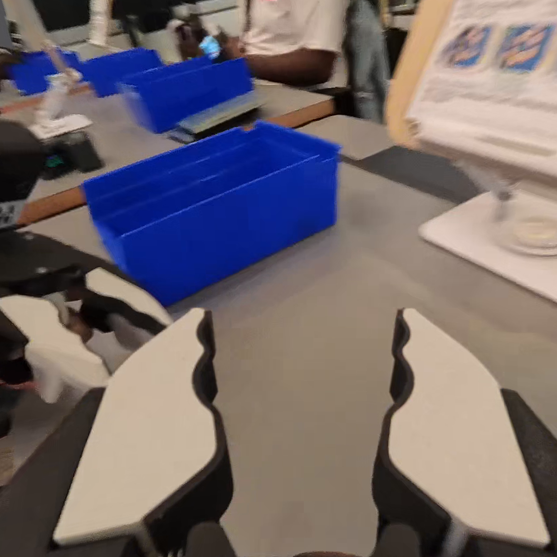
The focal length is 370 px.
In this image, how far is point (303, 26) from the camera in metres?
1.239

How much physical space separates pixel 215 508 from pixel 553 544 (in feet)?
0.196

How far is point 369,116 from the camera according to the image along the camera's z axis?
139.3cm

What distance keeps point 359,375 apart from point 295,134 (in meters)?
0.369

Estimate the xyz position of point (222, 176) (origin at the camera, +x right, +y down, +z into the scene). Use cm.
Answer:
(-8.4, -15.2, 62.2)

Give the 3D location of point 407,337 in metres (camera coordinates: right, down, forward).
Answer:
(0.040, 0.019, 0.106)

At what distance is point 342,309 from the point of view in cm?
38.4

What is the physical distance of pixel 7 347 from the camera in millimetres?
242

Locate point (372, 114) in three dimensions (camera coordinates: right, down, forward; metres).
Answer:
(0.345, -0.559, 1.389)

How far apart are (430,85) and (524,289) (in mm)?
224

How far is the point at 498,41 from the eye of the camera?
0.335 metres

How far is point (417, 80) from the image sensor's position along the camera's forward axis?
15.90 inches

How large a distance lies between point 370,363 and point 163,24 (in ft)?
13.754

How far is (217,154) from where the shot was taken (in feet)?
1.996

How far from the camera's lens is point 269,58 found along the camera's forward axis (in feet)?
4.171

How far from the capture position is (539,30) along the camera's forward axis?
1.007 ft
